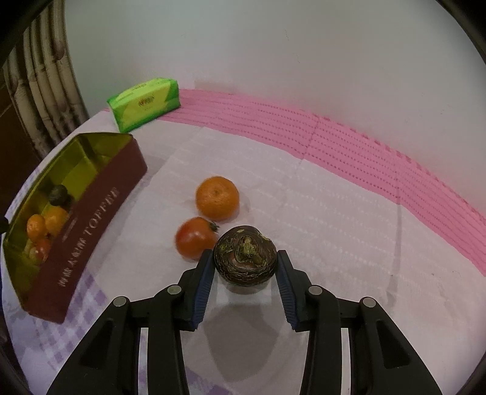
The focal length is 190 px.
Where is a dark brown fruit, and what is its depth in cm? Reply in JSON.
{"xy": [243, 255], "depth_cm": 10.4}
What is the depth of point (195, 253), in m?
0.135
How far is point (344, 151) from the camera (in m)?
0.238
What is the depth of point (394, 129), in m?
0.230
